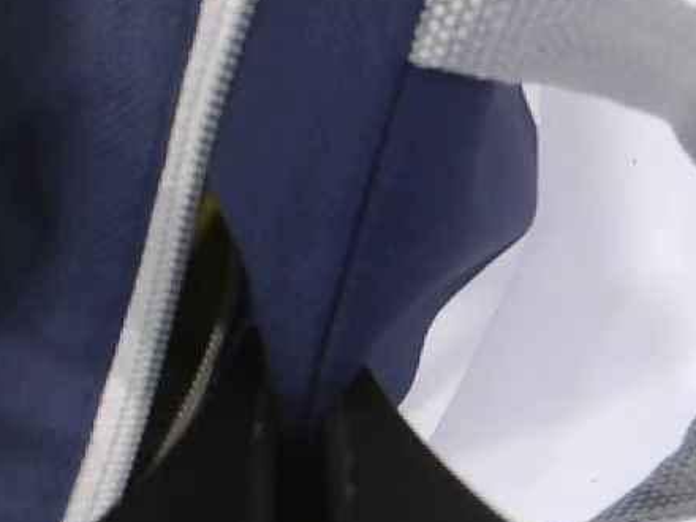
The camera's distance to the spot at (603, 228) is greater than its distance to the spot at (421, 448) by 24.2 centimetres.
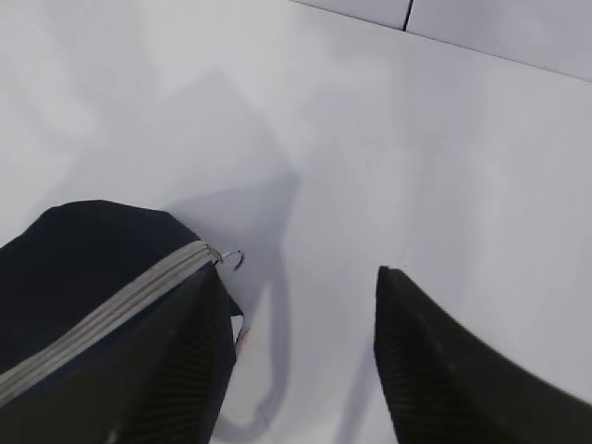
The camera's distance to the spot at (492, 47) is greater than its distance to the spot at (431, 302) by 31.9 centimetres.
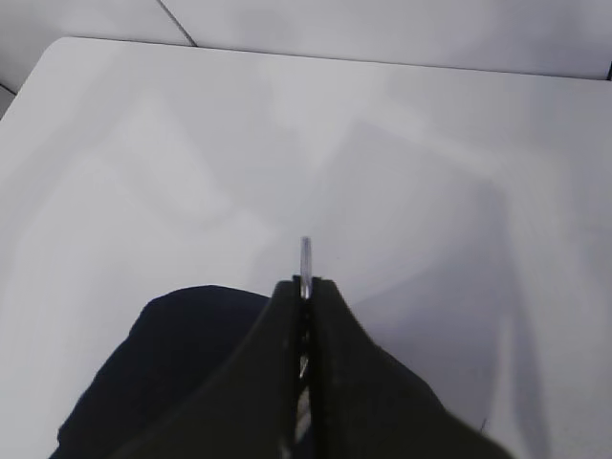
The camera's distance to the spot at (36, 195) is greater than its distance to the spot at (364, 270) by 17.6 centimetres.
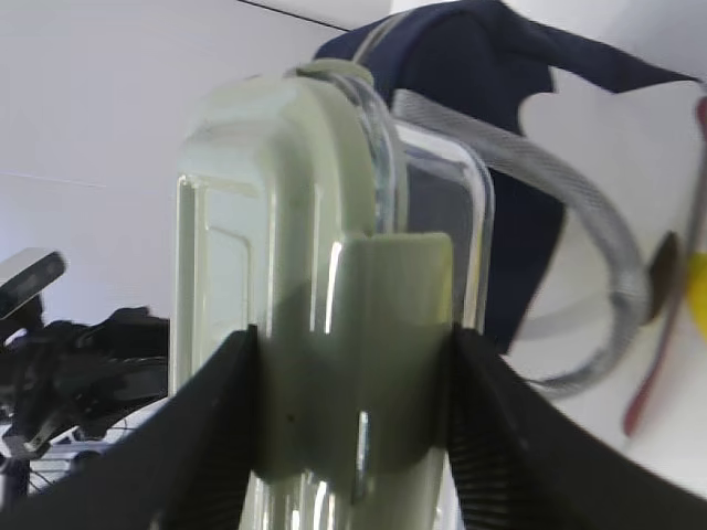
The camera's distance to the spot at (413, 106) is greater than its distance to the spot at (499, 449) by 14.7 centimetres.
